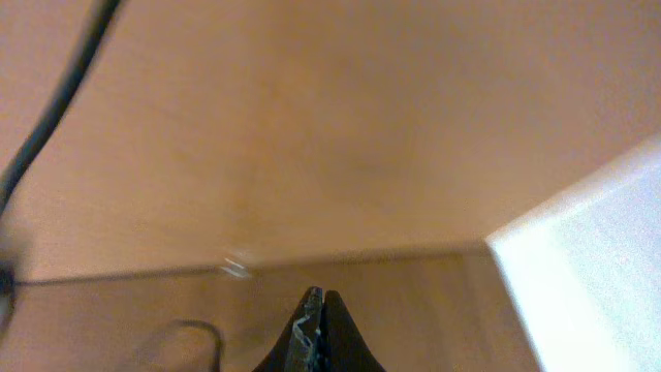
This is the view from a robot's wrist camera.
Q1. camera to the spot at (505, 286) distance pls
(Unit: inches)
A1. 21.1 in

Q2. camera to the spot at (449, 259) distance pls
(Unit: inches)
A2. 20.9 in

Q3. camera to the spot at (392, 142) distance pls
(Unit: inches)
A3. 10.0 in

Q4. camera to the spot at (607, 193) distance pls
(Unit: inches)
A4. 16.4 in

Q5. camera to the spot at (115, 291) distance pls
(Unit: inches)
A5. 14.6 in

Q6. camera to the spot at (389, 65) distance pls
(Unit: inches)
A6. 7.3 in

